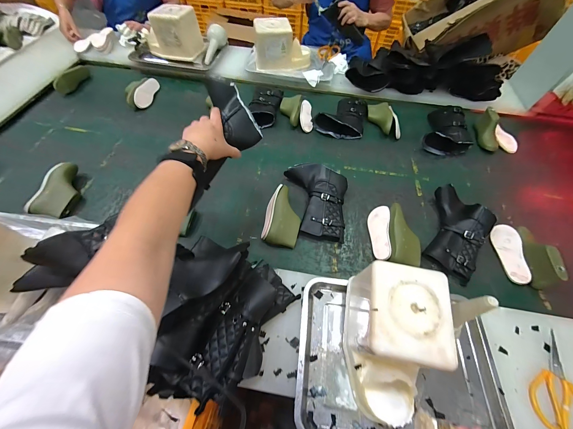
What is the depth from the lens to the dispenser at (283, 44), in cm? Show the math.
Opposite edges: (255, 51), (309, 51)
Actual span parallel to the image plane ≈ 23.3 cm
Span in the image = 309 − 255 = 54 px
Focal length ≈ 240 px
Depth = focal length × actual span ÷ span in the image = 240 × 23.3 ÷ 54 = 103.6 cm
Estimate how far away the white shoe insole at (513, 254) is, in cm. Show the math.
Opposite edges: (498, 224), (527, 284)
Actual span parallel to the image plane ≈ 18.6 cm
Span in the image = √((527 − 498)² + (284 − 224)²) = 67 px
Depth = focal length × actual span ÷ span in the image = 240 × 18.6 ÷ 67 = 66.6 cm
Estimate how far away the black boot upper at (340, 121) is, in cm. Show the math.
Opposite edges: (313, 117), (366, 117)
Actual span parallel to the image plane ≈ 21.1 cm
Span in the image = 366 − 313 = 53 px
Depth = focal length × actual span ÷ span in the image = 240 × 21.1 ÷ 53 = 95.5 cm
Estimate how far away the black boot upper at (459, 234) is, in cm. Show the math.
Opposite edges: (478, 203), (448, 274)
Actual span parallel to the image plane ≈ 21.8 cm
Span in the image = √((478 − 448)² + (274 − 203)²) = 77 px
Depth = focal length × actual span ÷ span in the image = 240 × 21.8 ÷ 77 = 67.9 cm
